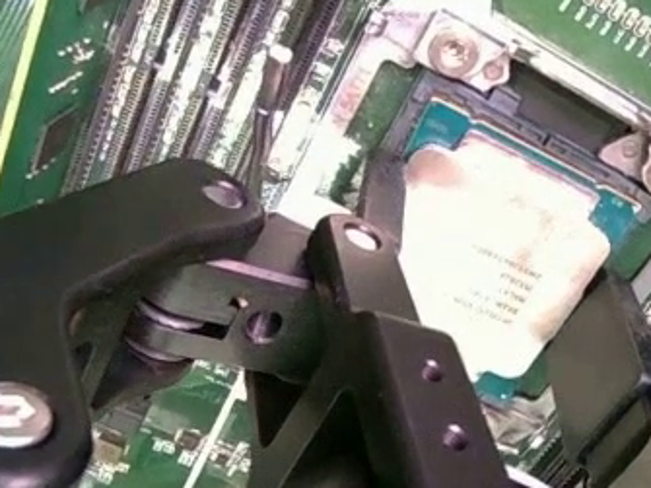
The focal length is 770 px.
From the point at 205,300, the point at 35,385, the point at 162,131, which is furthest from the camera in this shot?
the point at 162,131

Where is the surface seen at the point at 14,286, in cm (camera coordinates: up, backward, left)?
(-0.4, -8.1, 3.1)

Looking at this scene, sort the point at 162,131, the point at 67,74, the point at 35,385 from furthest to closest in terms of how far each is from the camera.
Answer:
the point at 162,131 > the point at 67,74 > the point at 35,385

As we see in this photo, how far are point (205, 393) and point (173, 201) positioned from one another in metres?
0.09

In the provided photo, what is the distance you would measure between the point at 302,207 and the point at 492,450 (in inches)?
3.39

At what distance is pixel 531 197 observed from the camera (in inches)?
5.54

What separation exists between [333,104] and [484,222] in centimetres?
3.6

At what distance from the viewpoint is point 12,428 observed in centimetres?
6.6

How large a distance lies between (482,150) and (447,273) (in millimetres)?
26

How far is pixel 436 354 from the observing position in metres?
0.09

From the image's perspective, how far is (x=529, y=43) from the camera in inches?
5.29

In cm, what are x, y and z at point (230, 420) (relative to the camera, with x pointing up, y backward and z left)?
(-4.3, -19.0, 2.3)

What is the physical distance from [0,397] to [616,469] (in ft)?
0.29

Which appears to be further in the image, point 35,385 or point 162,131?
point 162,131

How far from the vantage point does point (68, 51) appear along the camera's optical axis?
0.13 meters

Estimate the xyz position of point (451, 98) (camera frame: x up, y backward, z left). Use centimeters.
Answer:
(2.6, -13.8, -2.3)

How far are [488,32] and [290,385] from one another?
7.0 centimetres

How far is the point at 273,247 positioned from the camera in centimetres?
11.6

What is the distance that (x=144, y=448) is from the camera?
0.20 metres

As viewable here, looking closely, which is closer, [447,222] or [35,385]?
[35,385]

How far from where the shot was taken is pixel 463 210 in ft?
0.47

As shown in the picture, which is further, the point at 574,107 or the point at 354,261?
the point at 574,107

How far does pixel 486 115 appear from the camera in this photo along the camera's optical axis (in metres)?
0.14
